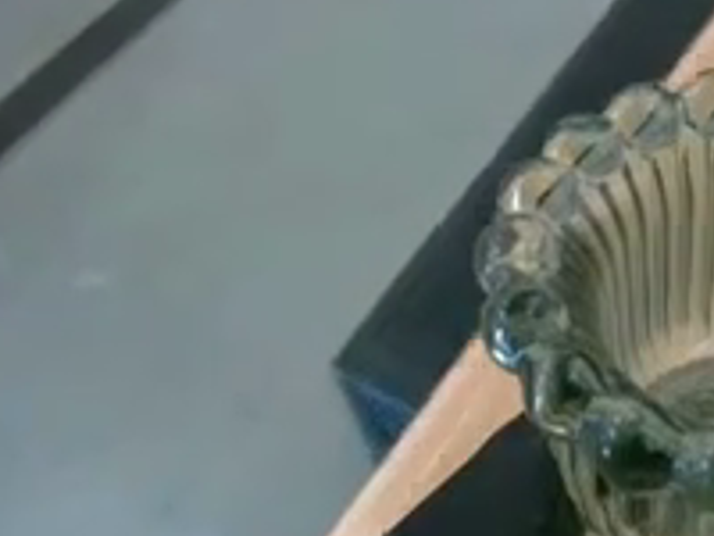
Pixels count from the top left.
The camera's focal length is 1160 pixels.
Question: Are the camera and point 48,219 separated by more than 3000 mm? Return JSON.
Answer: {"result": false}

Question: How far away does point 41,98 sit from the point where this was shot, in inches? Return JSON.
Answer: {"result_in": 67.2}

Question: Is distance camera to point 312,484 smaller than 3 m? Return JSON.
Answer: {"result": true}

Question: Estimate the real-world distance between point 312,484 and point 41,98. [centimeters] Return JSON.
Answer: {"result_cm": 73.0}

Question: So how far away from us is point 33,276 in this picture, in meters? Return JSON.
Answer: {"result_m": 1.530}

